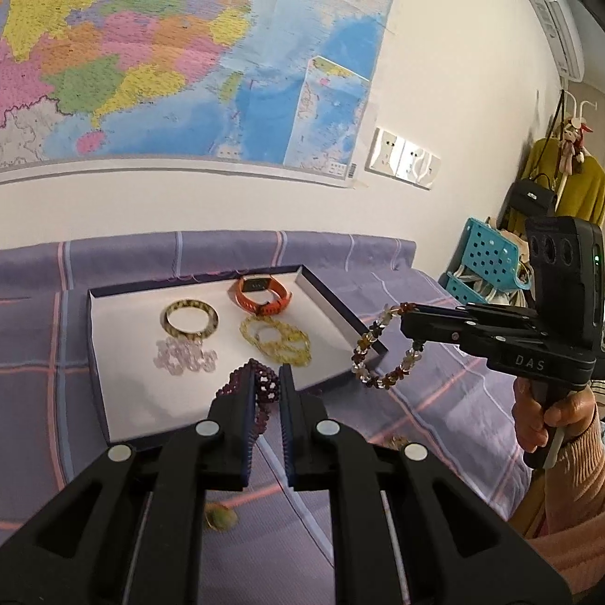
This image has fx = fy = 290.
Q1. Width of the orange watch please.
A1. around 7.5 cm

Q2. Distance from the teal perforated basket at (491, 257) to the orange watch at (245, 284)?
A2. around 87.3 cm

Q3. Report the depth value at the shallow white box.
A3. around 22.5 cm

Q4. Estimate the camera's range to the orange watch.
A4. around 37.7 cm

